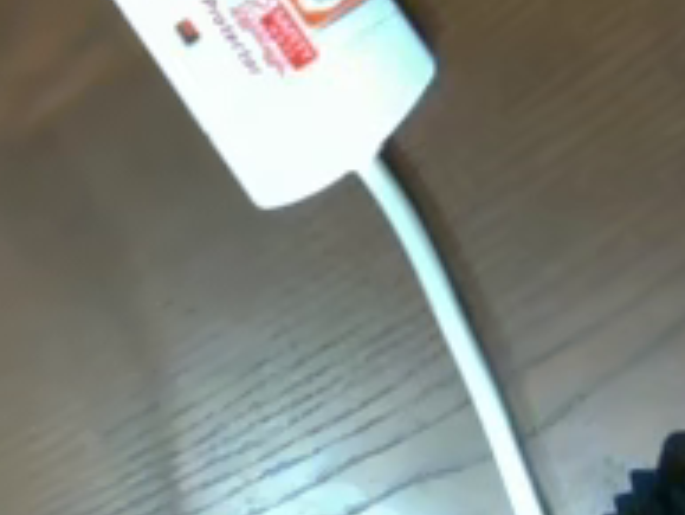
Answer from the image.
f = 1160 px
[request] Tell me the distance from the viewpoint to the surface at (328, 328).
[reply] 15.1 inches
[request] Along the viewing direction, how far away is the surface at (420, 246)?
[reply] 14.6 inches
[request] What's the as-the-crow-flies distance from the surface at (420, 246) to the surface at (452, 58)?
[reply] 2.3 inches
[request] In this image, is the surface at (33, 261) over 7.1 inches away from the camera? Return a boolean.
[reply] true
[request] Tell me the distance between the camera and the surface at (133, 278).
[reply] 15.1 inches
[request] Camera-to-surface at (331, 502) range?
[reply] 15.7 inches
